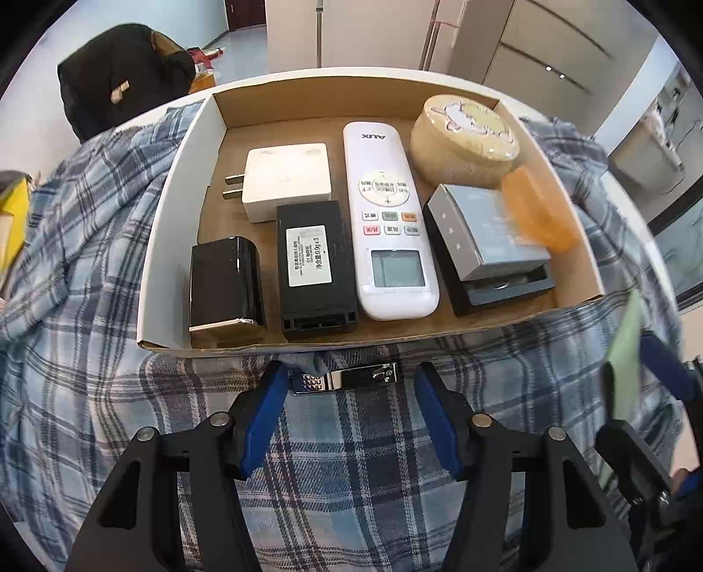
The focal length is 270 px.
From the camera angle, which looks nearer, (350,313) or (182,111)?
(350,313)

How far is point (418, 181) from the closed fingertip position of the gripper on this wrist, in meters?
0.12

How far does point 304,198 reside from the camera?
0.415 ft

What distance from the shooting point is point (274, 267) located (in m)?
0.13

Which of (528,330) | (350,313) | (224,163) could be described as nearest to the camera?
(350,313)

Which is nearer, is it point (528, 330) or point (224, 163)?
point (528, 330)

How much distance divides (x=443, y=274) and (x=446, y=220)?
0.03 m

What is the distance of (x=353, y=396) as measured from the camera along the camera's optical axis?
0.12 metres

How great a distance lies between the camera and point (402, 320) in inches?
4.89

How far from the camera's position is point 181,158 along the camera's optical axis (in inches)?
4.30

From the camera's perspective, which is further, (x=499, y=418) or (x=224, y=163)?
(x=224, y=163)

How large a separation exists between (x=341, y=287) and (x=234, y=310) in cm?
4.4

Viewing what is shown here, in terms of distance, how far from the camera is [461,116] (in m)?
0.12

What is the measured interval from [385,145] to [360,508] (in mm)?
202

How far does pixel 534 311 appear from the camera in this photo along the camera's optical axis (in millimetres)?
132

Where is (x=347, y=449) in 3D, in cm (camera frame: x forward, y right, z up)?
(10.9, -0.2, -6.9)

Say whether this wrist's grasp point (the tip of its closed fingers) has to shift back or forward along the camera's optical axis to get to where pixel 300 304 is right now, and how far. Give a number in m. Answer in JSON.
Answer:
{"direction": "back", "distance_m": 0.023}

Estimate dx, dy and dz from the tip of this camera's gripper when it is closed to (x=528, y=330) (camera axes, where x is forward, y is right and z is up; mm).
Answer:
(0, 102, 16)

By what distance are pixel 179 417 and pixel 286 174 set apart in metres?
0.14

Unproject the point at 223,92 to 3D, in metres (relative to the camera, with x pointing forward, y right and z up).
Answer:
(0.134, -0.090, 0.145)

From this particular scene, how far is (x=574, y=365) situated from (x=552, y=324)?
3.4cm

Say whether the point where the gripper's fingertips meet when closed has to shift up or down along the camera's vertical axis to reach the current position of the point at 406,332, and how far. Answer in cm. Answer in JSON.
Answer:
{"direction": "up", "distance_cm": 1.9}

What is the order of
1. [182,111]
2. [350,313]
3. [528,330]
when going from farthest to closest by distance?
[182,111], [528,330], [350,313]

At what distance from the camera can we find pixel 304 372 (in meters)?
0.12

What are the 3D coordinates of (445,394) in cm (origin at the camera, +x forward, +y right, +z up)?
(8.9, 3.4, -3.5)

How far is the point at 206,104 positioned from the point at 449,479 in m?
0.26

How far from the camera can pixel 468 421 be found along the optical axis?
0.07 m
